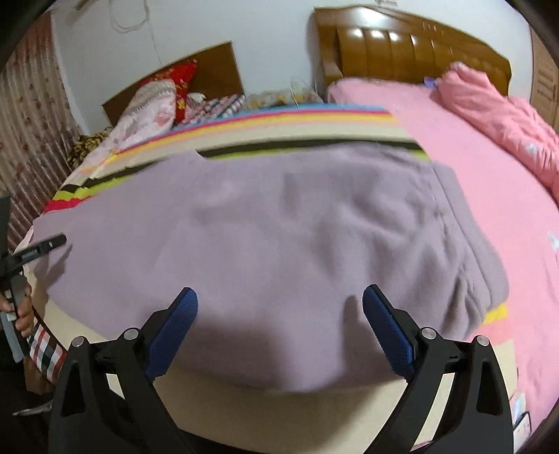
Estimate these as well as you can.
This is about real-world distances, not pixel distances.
the spot at (286, 282) to the spot at (308, 53) straight line ... 165 cm
the spot at (163, 108) depth value ... 103 cm
the spot at (286, 282) z-depth ... 15 cm
sensor-to-spot at (416, 155) distance ... 28 cm
the spot at (271, 67) depth ... 126 cm
depth of the spot at (191, 129) ... 49 cm
